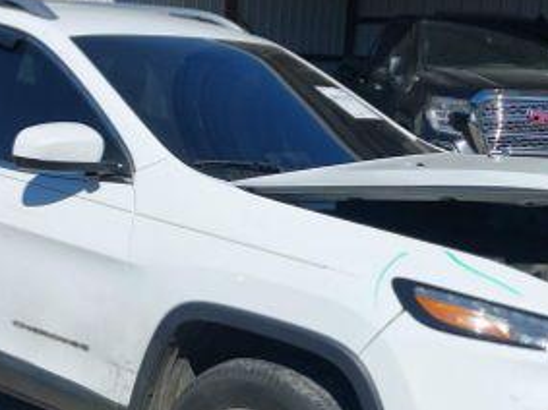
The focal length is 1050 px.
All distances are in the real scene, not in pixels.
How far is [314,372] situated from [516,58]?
765 centimetres

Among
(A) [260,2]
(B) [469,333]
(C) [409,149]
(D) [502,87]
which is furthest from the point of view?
(A) [260,2]

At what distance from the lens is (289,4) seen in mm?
18218

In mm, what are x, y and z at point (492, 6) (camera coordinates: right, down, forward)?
(3583, -3241, 17956)

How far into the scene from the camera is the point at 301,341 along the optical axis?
303 centimetres

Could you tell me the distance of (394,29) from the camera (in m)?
10.9

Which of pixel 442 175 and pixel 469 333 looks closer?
pixel 469 333

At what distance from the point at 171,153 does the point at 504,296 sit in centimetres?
130

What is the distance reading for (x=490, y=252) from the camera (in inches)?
144

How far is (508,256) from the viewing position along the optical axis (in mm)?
3673

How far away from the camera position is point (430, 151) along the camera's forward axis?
15.6 feet

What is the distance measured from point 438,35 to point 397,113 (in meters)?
1.08

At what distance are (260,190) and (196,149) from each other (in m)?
0.42

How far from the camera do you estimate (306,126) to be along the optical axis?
432cm

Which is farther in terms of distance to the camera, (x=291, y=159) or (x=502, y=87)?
(x=502, y=87)

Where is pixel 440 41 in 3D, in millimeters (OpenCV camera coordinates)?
(1555, -1524, 10179)

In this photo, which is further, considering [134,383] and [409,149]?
[409,149]

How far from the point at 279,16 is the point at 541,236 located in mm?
14678

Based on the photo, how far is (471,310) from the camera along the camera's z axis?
2821 mm

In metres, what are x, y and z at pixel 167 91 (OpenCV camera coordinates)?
(-0.40, -0.43, 4.00)

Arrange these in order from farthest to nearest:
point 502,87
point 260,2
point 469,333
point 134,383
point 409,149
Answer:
point 260,2, point 502,87, point 409,149, point 134,383, point 469,333

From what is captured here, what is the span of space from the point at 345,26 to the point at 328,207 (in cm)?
1648

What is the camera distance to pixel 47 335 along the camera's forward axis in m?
3.75
